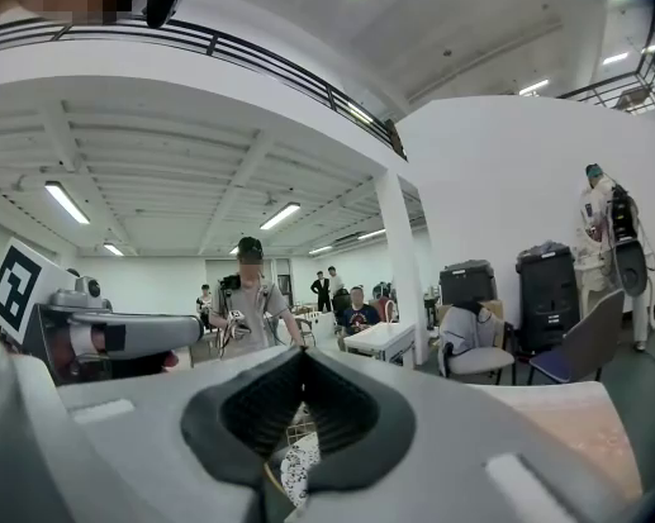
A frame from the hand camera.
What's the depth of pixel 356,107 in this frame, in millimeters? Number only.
2487
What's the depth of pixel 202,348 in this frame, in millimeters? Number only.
2577
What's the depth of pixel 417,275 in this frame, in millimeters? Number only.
2153
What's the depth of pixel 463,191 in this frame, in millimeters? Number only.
2316
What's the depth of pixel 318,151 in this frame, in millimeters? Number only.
1694
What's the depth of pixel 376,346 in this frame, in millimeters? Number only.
1585
